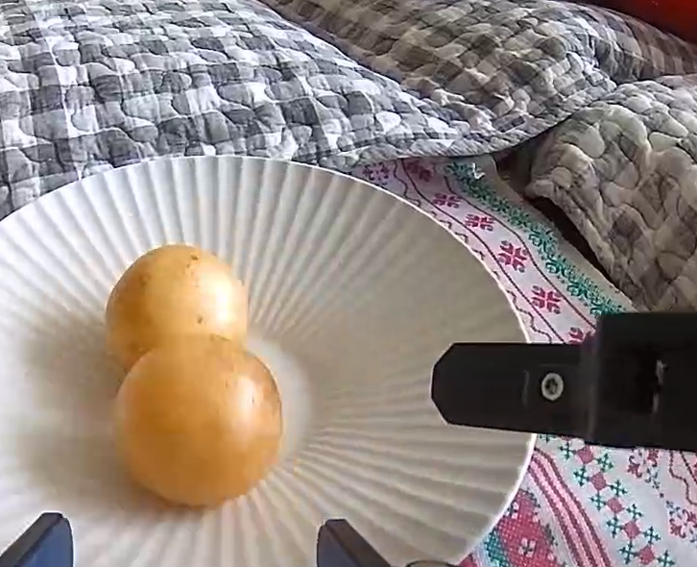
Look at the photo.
Input: depth from camera for pixel (601,65)
Answer in inches. Leave out the unit.
Output: 17.7
Input: In this image, which is closer: pixel (439,529) or pixel (340,220)?
Output: pixel (439,529)
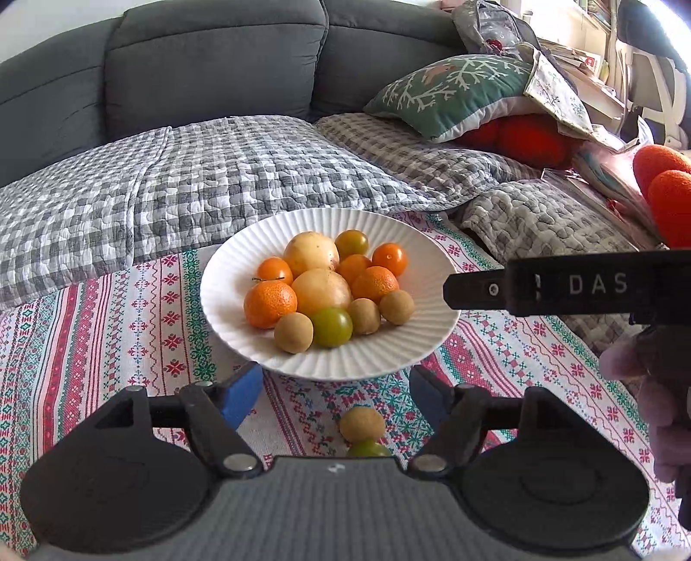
Input: depth from camera for pixel (470,251)
Answer in inches. Leave out the unit.
Output: 14.2
Input: In this image, which is closer: pixel (194,204) or pixel (588,420)?
Output: pixel (588,420)
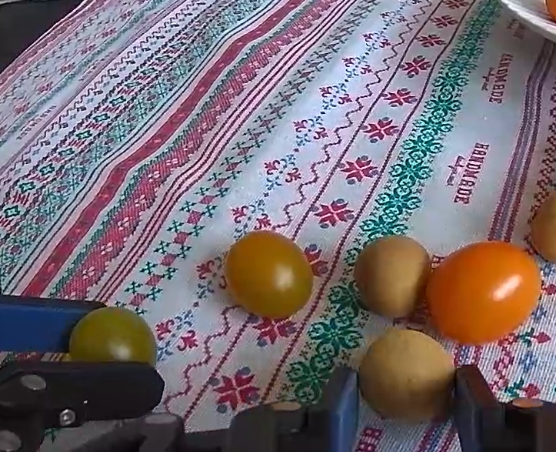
Input: depth from camera for pixel (63,158)
Answer in inches. Leave out the unit.
Output: 13.2
Input: In this image, which is closer: pixel (364,114) or pixel (236,23)?
Output: pixel (364,114)
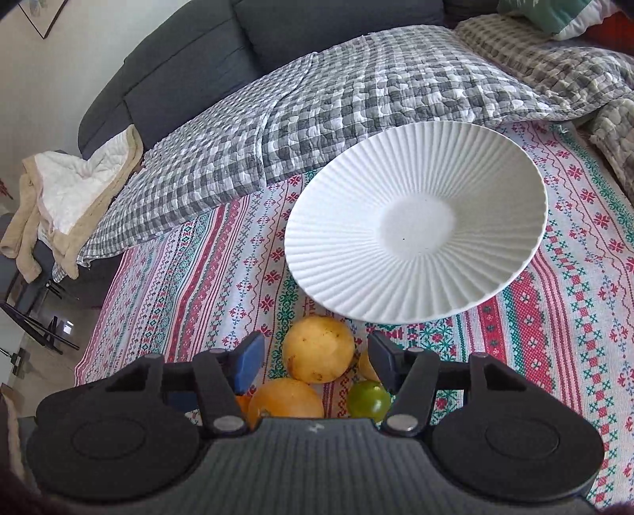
Input: depth from camera for pixel (111,72)
Answer in inches. Leave out the unit.
Output: 35.8
Input: In this image, which is closer: pixel (282,31) or pixel (351,208)?
Output: pixel (351,208)
